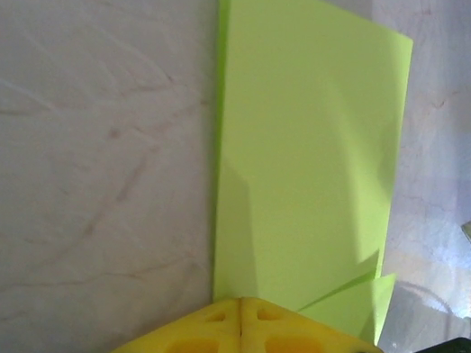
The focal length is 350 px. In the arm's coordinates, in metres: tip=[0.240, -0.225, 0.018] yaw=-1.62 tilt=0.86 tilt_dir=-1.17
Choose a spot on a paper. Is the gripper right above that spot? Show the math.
Paper: pixel (313, 147)
Going straight down, the gripper lands at: (231, 313)
Error right in the image: about 0.027 m
Error up in the image: about 0.044 m
Image right, in the arm's axes = (cos(yaw), sin(yaw)) = (cos(-1.62), sin(-1.62)) = (-0.049, -0.999)
Image up, in the arm's axes = (-sin(yaw), cos(yaw)) = (0.999, -0.049)
Move = error right * image right + error up * image up = 0.027 * (-0.049, -0.999) + 0.044 * (0.999, -0.049) = (0.043, -0.029) m
New position = tip + move = (0.240, -0.225) + (0.043, -0.029) = (0.283, -0.254) m
Length of the move = sqrt(0.043^2 + (-0.029)^2) = 0.052 m
Lined up (within 0.02 m)? 0.052 >= 0.02, so no
